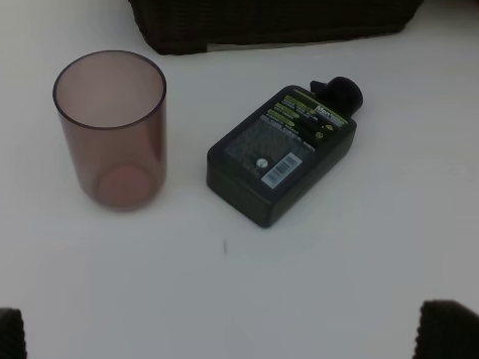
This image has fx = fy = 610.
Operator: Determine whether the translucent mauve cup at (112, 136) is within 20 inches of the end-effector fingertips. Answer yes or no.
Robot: Yes.
